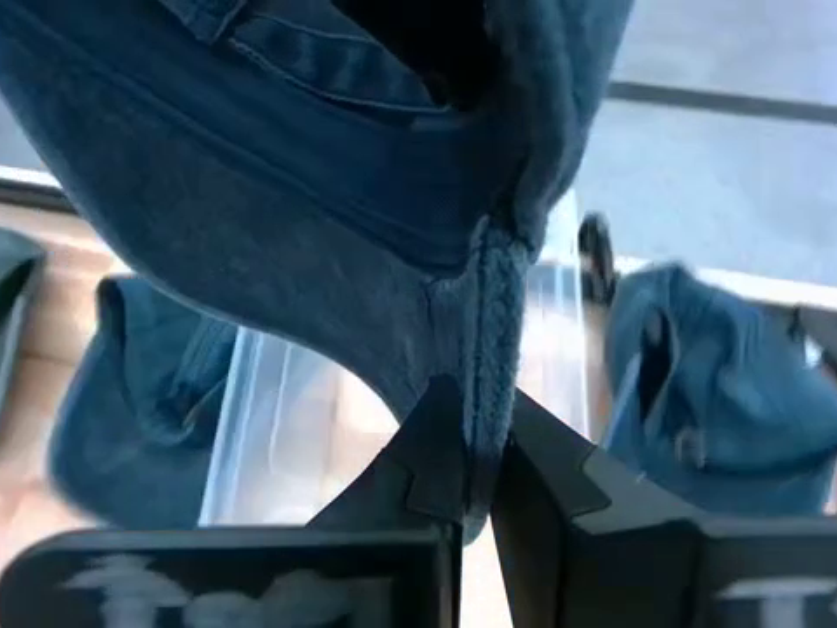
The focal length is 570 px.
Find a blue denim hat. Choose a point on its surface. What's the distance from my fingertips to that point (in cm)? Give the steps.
Where the fingertips would meet: pixel (482, 409), depth ~ 10.9 cm
Blue denim hat: pixel (734, 426), depth ~ 40.0 cm
Forward = object depth - fingertip depth = 40.0 - 10.9 = 29.1 cm
Right of the fingertips ~ 20.8 cm
Down from the fingertips ~ 6.2 cm
Distance = sqrt(forward**2 + right**2 + down**2) = sqrt(29.1**2 + 20.8**2 + 6.2**2) = 36.3 cm
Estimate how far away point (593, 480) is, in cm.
6.6
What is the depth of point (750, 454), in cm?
39.3
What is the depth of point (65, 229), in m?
0.536
